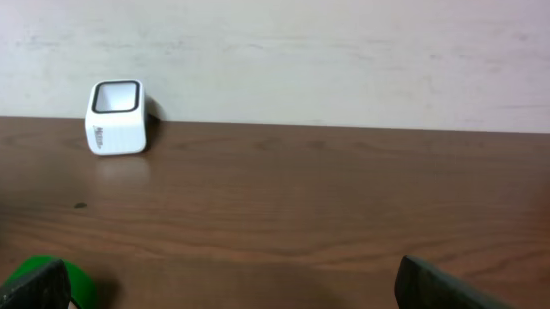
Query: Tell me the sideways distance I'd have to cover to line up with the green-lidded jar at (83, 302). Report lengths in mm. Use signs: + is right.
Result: -109
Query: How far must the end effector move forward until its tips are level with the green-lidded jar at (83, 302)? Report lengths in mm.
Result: 105
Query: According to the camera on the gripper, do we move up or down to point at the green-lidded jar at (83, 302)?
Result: down
